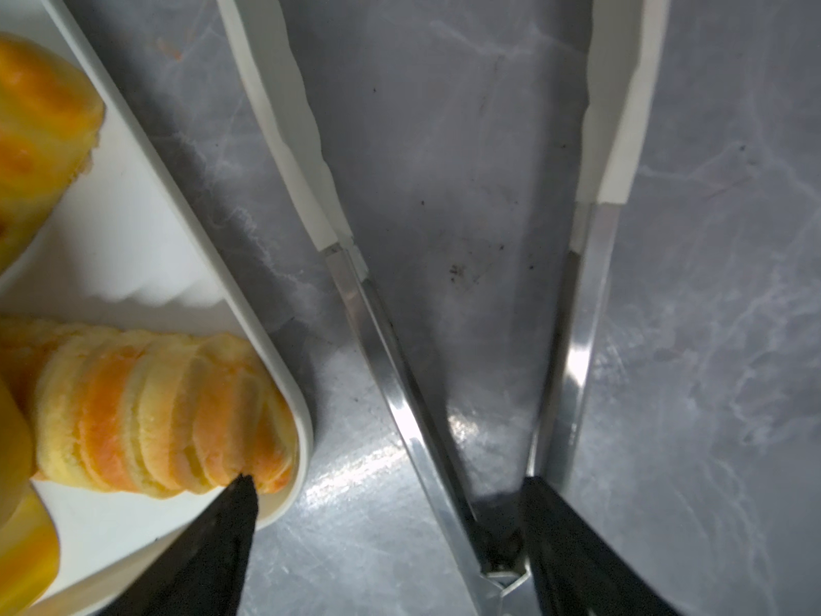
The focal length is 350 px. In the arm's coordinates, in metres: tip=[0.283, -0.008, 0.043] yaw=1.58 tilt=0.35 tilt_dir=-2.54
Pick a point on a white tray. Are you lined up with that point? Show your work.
White tray: at (120, 264)
Where the gripper would land: (399, 428)
Gap right in the image: about -0.104 m
Gap up in the image: about 0.056 m
Image right, in the arm's axes = (cos(yaw), sin(yaw)) = (cos(1.58), sin(1.58)) = (-0.009, 1.000)
Image up, in the arm's axes = (-sin(yaw), cos(yaw)) = (-1.000, -0.009)
Move = gap right * image right + gap up * image up = -0.104 * (-0.009, 1.000) + 0.056 * (-1.000, -0.009) = (-0.055, -0.105) m
Target = tip + move = (0.283, -0.008) + (-0.055, -0.105) = (0.228, -0.113) m
Distance to move = sqrt((-0.055)^2 + (-0.105)^2) = 0.119 m
Lined up (within 0.02 m)? 0.119 >= 0.02, so no
